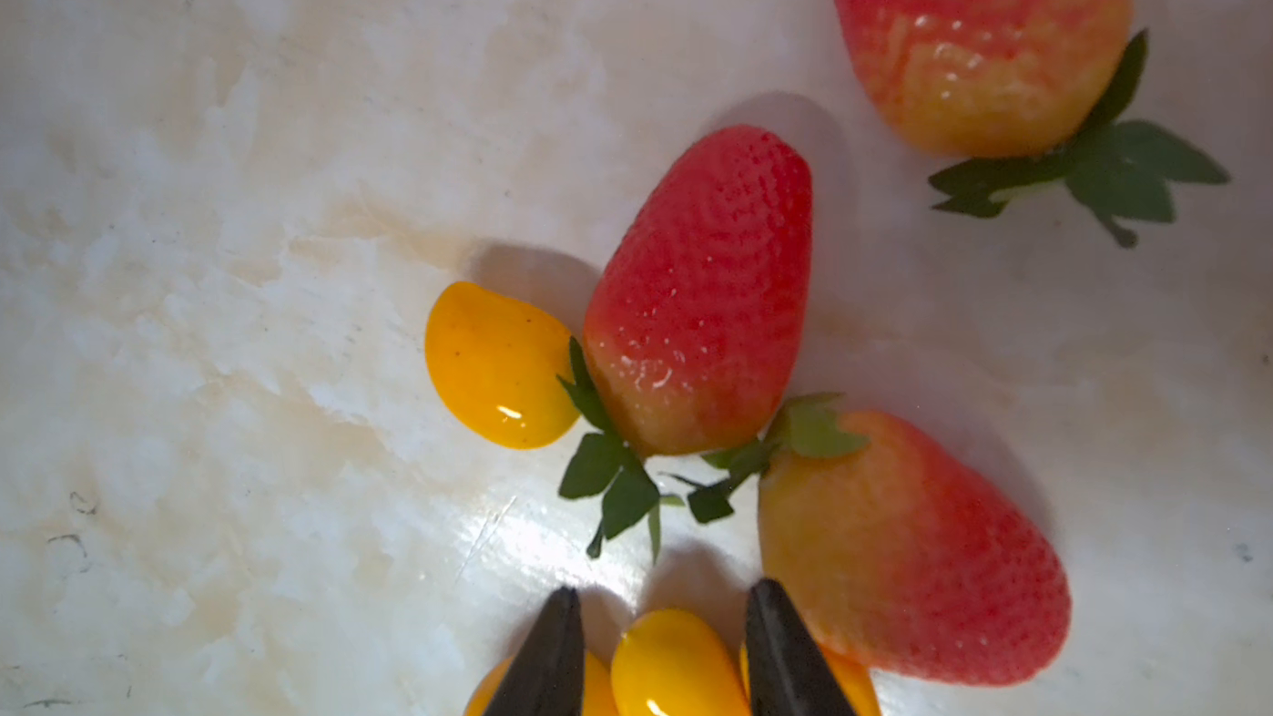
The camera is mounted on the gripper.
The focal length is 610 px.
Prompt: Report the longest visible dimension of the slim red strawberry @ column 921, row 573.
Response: About 6.0 centimeters.

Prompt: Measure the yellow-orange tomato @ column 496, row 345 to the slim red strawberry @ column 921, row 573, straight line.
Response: About 8.7 centimeters, straight-line.

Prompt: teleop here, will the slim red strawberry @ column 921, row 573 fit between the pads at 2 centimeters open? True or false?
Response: False

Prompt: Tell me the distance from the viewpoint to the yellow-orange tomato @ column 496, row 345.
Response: It's about 12.4 centimeters away.

